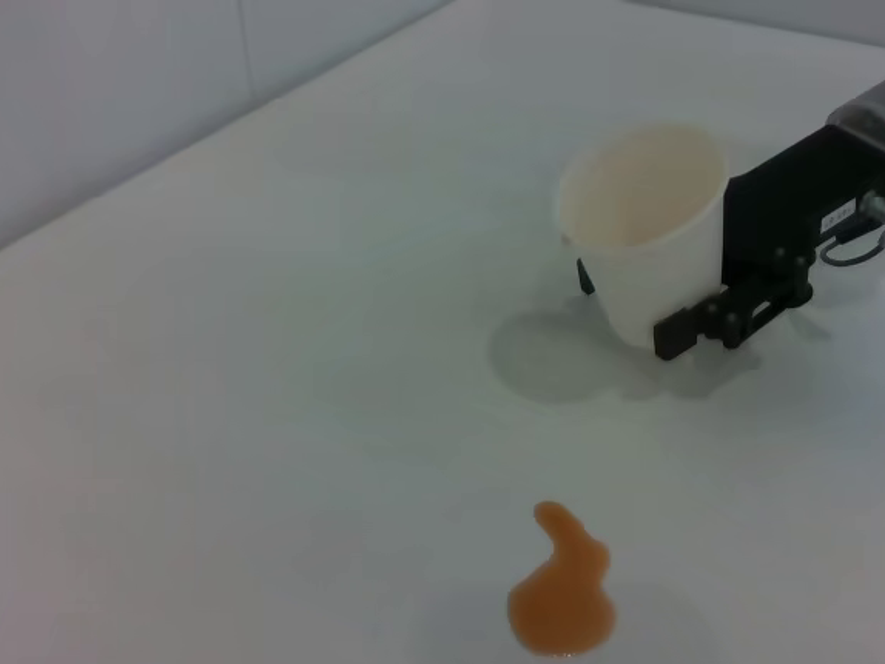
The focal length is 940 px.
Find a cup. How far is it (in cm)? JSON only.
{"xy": [648, 231], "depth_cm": 42.2}
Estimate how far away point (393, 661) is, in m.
0.32
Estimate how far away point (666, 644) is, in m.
0.33
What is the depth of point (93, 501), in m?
0.38
